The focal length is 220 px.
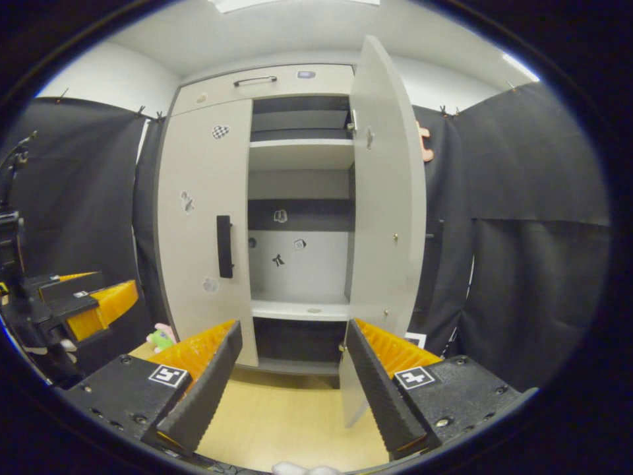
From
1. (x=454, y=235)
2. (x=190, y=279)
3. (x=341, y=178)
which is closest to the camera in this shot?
(x=190, y=279)

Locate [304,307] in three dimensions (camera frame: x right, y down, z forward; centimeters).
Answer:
(-2.9, 20.3, 52.0)

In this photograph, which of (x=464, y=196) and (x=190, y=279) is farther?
(x=464, y=196)

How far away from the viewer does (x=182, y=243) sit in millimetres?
412

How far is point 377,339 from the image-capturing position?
0.388ft

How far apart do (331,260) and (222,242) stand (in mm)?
388

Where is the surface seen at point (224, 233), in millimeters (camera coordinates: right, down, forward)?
(-175, -10, 379)

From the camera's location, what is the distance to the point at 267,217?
679 millimetres

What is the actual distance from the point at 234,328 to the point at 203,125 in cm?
50.1

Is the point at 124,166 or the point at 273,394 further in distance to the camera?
the point at 124,166

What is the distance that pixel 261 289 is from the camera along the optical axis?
70.2 centimetres

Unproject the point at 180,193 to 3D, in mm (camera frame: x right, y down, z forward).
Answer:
(-303, -116, 400)

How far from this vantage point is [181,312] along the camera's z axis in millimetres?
434

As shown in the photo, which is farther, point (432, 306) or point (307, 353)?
point (432, 306)

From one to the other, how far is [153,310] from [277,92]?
4.144 feet

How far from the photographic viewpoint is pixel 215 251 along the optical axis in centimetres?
41.6

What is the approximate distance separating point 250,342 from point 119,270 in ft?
2.677

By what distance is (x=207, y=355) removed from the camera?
8.9cm

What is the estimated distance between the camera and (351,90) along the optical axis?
35.7 cm

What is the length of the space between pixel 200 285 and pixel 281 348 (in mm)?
344

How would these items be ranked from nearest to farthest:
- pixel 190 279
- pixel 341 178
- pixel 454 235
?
pixel 190 279 < pixel 341 178 < pixel 454 235

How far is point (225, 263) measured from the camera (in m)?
0.386

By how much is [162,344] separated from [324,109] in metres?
0.975
